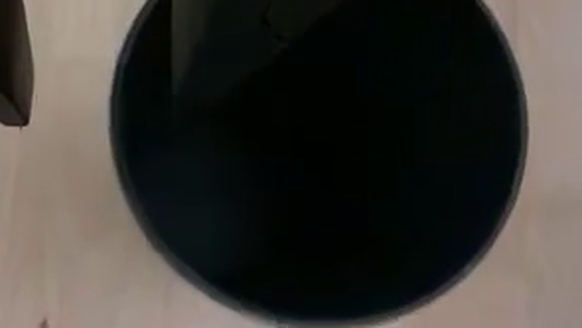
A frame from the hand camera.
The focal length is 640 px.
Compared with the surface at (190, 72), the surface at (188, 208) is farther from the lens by 0.15 meters.
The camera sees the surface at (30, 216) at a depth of 0.23 meters.
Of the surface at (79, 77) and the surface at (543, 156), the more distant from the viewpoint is the surface at (543, 156).
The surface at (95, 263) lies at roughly 0.23 meters from the camera.
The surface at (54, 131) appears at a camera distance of 0.24 meters.
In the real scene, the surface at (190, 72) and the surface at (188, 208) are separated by 0.16 meters, point to point.
